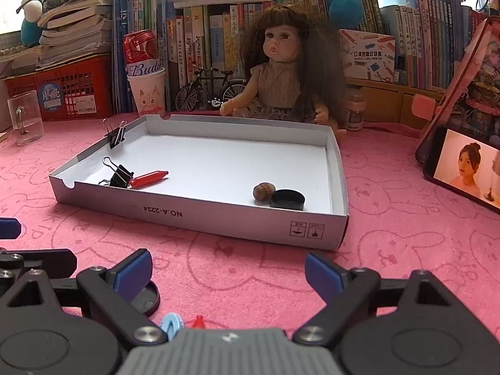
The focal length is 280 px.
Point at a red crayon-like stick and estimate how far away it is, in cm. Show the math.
Position in the image: (143, 181)
Edge pixels: (129, 184), (168, 173)
Span in the image = sqrt((168 - 129)^2 + (184 - 173)^2) = 41 px
Actual span: about 4.6 cm
Distance from the camera = focal length * actual span / span in the image = 280 * 4.6 / 41 = 31.4 cm
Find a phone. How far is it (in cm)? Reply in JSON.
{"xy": [458, 155], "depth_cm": 28.8}
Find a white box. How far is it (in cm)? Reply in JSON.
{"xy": [214, 160], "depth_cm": 36.8}
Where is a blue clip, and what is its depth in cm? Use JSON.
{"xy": [172, 322], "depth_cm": 15.5}
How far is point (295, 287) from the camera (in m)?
0.191
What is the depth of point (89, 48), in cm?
50.5
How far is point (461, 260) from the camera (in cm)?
19.1
